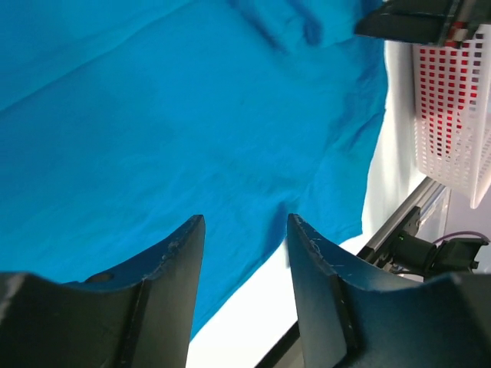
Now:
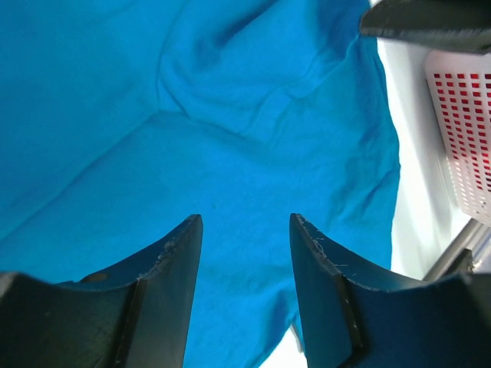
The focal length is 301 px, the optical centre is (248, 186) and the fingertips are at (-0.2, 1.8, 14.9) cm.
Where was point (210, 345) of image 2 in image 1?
[221, 239]
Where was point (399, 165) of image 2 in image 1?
[384, 109]
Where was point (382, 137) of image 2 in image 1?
[377, 77]
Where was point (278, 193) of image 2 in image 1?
[291, 108]
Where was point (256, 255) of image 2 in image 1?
[267, 162]
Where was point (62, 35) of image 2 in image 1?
out of view
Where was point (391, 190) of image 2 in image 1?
[374, 132]
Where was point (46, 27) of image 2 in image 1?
out of view
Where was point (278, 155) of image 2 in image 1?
[297, 70]
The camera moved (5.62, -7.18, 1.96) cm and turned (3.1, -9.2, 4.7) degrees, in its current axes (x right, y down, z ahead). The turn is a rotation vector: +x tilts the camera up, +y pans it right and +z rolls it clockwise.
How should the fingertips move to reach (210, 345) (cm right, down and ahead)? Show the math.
Same point in image 1: (221, 239)
Lens distortion: small
Without the rotation = (221, 239) rotated by (-3.1, 9.2, -4.7) degrees = (275, 256)
Disparity in y = 256 - 345 = -89 px
Pixels from centre = 256 - 186 = 70 px
Depth = (focal length * move down - pixels from centre * move ahead) / disparity = (301 * (-7.18) - 70 * 1.96) / (-89) = (-2161.18 - 137.2) / (-89) = -2298.38 / (-89) = 25.8 cm
Right of the camera ~ -3.3 cm
Down from the camera ~ 13.8 cm
From the fingertips = (right, down, depth) - fingertips = (-3.3, 13.8, 25.8) - (-0.2, 1.8, 14.9) = (-3.1, 12.0, 10.9) cm
Between the fingers? no
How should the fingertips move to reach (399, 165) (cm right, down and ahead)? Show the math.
Same point in image 1: (384, 109)
Lens distortion: small
Without the rotation = (384, 109) rotated by (-3.1, 9.2, -4.7) degrees = (438, 106)
Disparity in y = 106 - 165 = -59 px
Pixels from centre = 106 - 186 = -80 px
Depth = (focal length * move down - pixels from centre * move ahead) / disparity = (301 * (-7.18) - (-80) * 1.96) / (-59) = (-2161.18 - (-156.8)) / (-59) = -2004.38 / (-59) = 34.0 cm
Right of the camera ~ 17.3 cm
Down from the camera ~ -2.4 cm
From the fingertips = (right, down, depth) - fingertips = (17.3, -2.4, 34.0) - (-0.2, 1.8, 14.9) = (17.5, -4.2, 19.1) cm
Between the fingers? no
